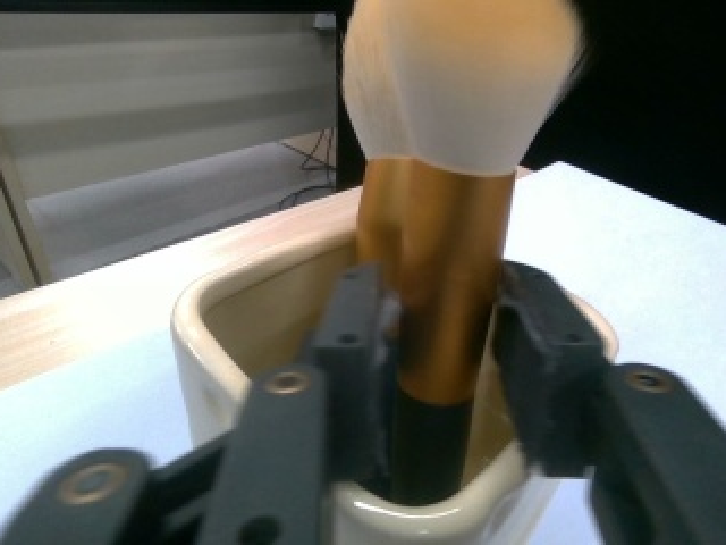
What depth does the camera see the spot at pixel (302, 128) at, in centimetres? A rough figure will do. 166 centimetres
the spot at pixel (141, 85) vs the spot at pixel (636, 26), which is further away The spot at pixel (141, 85)
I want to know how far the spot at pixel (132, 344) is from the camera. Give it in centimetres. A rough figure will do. 25 centimetres
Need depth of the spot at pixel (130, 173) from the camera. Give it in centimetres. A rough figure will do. 132 centimetres
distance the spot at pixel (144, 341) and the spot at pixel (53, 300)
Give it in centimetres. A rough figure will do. 9 centimetres
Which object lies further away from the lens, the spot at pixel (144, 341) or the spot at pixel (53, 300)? The spot at pixel (53, 300)
